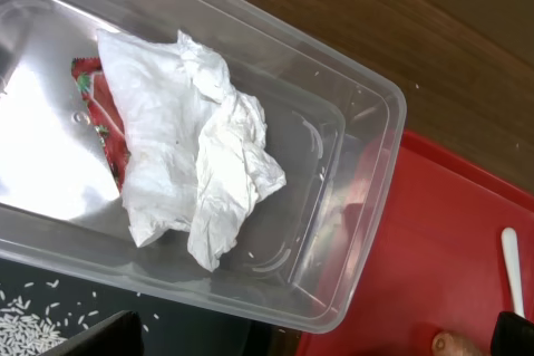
> The crumpled napkin near (202, 156): which way does the red-and-white wrapper have to move to get there, right or left?
(A) right
(B) left
(A)
> Based on this camera view, which vertical direction (down or up) decreases the gripper's distance from the red-and-white wrapper?
(A) down
(B) up
(B)
